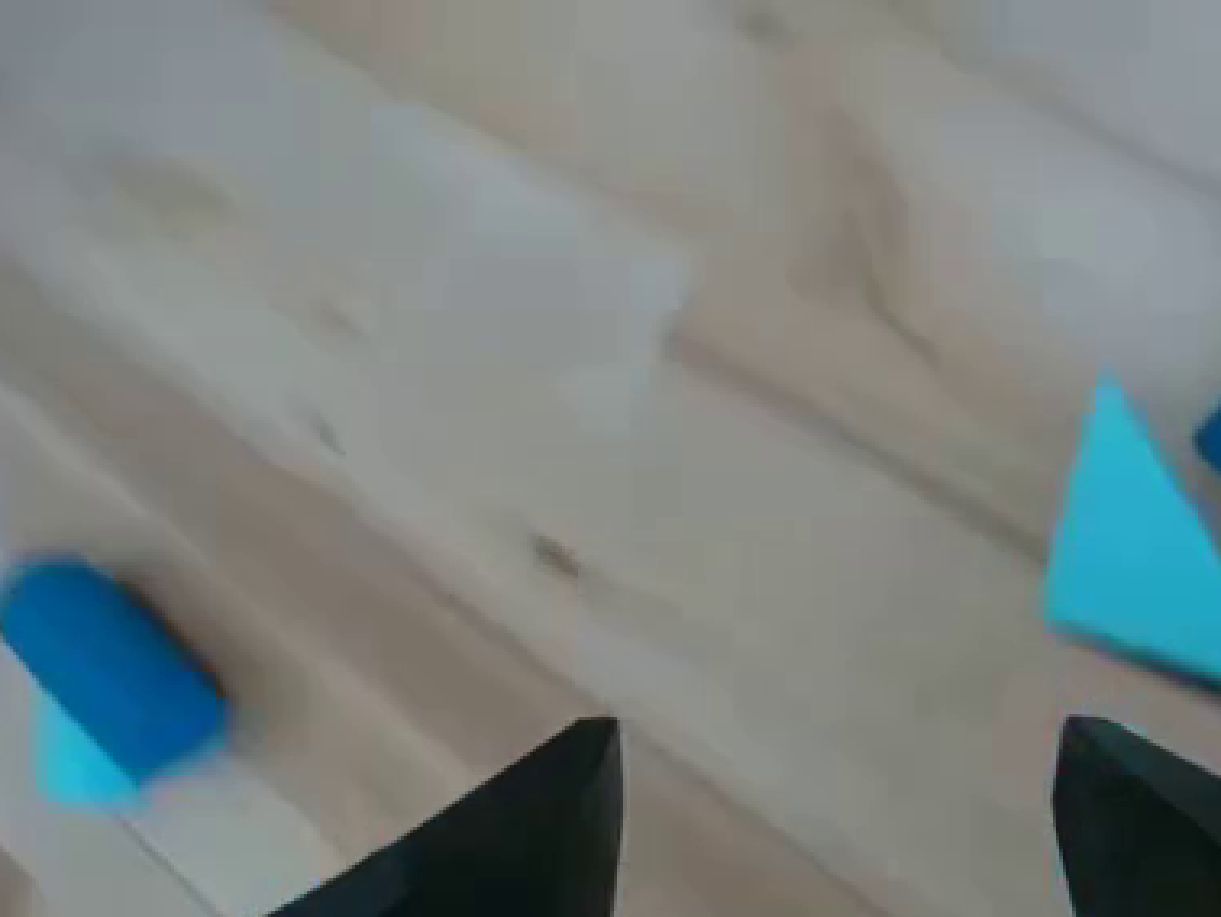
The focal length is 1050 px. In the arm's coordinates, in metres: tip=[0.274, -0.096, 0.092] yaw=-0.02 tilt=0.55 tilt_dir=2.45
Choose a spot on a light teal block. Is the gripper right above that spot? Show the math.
Light teal block: at (1138, 586)
Where the gripper would land: (1038, 669)
Offset right in the image ~ 0.021 m
Offset up in the image ~ 0.017 m
Image right, in the arm's axes = (cos(yaw), sin(yaw)) = (cos(-0.02), sin(-0.02)) = (1.000, -0.020)
Image up, in the arm's axes = (-sin(yaw), cos(yaw)) = (0.020, 1.000)
Move = offset right * image right + offset up * image up = 0.021 * (1.000, -0.020) + 0.017 * (0.020, 1.000) = (0.021, 0.017) m
New position = tip + move = (0.274, -0.096) + (0.021, 0.017) = (0.295, -0.079) m
Distance to move = sqrt(0.021**2 + 0.017**2) = 0.027 m
Lined up (within 0.02 m)? 0.027 >= 0.02, so no
